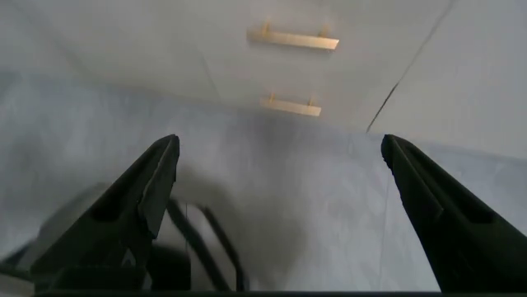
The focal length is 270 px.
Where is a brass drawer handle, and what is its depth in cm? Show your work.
Position in the image: (264, 35)
Edge pixels: (249, 30), (339, 41)
Apparent size = sqrt((339 - 249)**2 + (41 - 30)**2) = 91 px
True size ~ 14.2 cm
Depth = focal length * true size / apparent size = 270 * 14.2 / 91 = 42.1 cm
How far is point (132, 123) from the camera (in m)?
0.894
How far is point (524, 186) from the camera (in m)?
0.669
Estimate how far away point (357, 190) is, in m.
0.741
